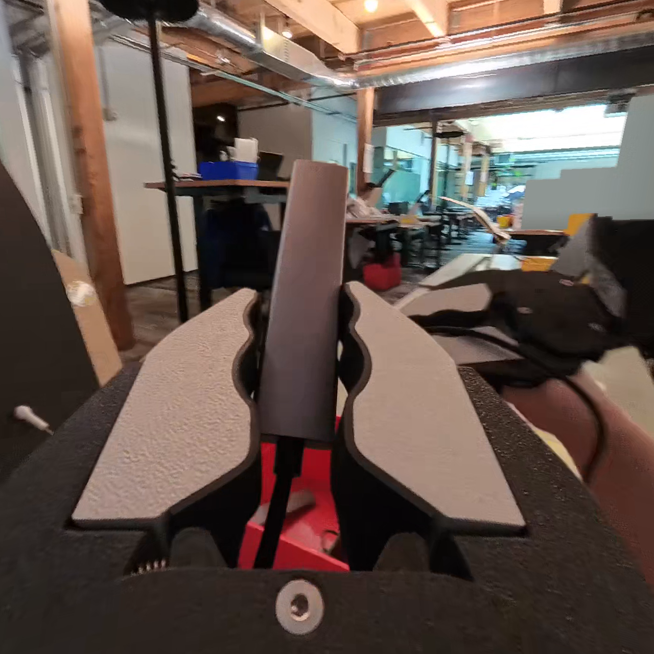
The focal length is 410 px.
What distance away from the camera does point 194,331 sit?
0.10 metres

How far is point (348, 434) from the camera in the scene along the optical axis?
3.03 inches

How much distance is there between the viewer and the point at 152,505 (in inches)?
2.49

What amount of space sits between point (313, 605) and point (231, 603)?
1.0 centimetres

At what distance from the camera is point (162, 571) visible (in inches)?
2.05

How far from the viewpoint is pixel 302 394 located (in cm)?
10.9

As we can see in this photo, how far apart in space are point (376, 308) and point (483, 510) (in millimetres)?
60

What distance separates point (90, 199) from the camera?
2.65 m

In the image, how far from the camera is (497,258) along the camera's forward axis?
2.49 metres

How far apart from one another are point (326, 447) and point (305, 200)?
0.08 metres

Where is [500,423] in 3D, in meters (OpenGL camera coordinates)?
(0.033, -0.019, -0.082)

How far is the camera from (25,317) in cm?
33.8

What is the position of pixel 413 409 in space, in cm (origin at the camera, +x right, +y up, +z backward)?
(1.7, -1.6, -8.4)

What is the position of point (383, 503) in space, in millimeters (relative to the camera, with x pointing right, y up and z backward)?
(9, -29, -69)

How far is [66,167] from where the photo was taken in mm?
4108
